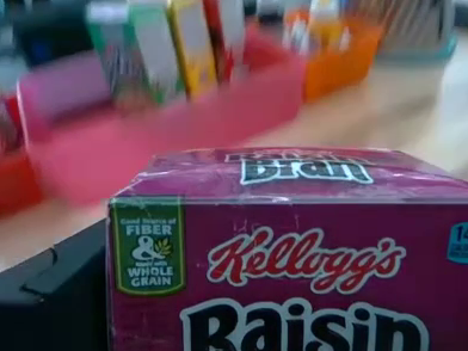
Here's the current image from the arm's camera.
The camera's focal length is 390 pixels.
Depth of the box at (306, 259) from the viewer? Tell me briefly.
Looks like 6.2 cm.

